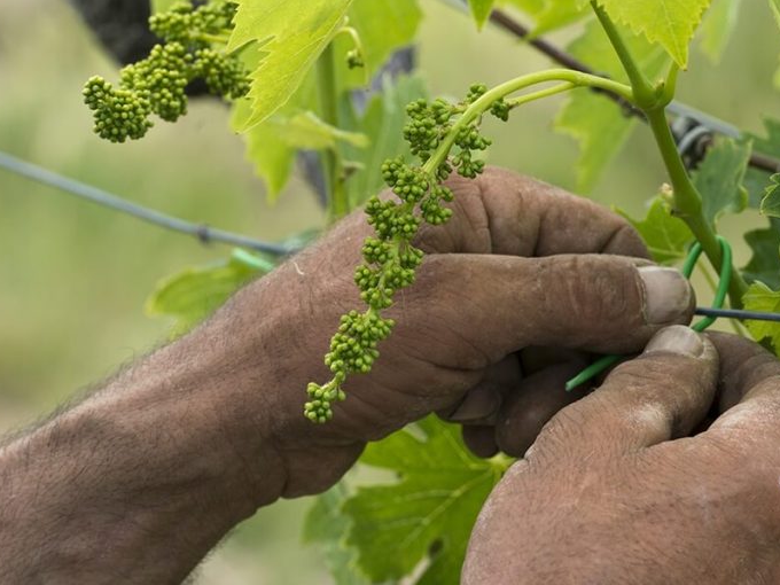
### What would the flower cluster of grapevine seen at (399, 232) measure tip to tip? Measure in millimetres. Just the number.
102

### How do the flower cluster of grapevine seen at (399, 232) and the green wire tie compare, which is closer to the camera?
flower cluster of grapevine

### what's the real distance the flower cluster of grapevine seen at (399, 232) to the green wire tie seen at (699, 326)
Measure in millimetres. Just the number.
136

